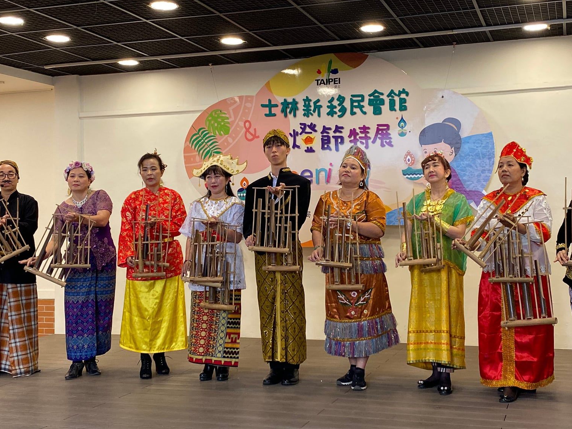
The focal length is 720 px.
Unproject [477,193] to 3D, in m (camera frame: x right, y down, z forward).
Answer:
(1.71, -0.18, 6.42)

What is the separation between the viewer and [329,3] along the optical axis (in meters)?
5.51

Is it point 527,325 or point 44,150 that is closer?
point 527,325

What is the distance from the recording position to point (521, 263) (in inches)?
167

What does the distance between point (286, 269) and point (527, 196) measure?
160cm

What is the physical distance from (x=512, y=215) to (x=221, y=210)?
1992mm

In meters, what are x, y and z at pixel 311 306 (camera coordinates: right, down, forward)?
(0.25, 0.90, 7.09)

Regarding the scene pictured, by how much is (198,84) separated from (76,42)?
1.35m

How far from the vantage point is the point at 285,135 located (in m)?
5.07

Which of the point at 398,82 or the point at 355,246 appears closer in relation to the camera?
the point at 355,246

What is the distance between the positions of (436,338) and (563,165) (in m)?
2.54

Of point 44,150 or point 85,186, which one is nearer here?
point 85,186

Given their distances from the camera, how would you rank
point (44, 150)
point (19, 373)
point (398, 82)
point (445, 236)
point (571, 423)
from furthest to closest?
point (44, 150), point (398, 82), point (19, 373), point (445, 236), point (571, 423)

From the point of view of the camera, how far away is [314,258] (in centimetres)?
480

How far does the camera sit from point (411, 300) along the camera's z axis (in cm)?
475

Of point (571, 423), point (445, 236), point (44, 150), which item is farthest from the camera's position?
point (44, 150)

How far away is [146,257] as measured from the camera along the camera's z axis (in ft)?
17.3

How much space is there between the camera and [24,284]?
5547 mm

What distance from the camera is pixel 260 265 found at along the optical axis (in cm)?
503

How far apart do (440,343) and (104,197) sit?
8.76ft

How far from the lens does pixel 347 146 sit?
6.86m

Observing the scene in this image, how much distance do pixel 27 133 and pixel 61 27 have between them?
2.45 metres

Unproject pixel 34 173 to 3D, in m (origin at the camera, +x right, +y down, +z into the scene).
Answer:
(-2.82, -0.47, 8.18)
